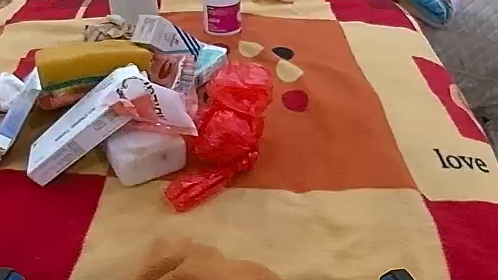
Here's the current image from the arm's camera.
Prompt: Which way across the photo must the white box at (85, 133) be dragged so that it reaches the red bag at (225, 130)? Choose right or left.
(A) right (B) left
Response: A

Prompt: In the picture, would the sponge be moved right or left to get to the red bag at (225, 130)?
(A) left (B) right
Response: B

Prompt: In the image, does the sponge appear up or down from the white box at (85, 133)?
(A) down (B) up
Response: B

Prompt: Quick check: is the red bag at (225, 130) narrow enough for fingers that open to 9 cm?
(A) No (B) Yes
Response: B

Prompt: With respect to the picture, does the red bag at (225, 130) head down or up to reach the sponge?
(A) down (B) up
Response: B

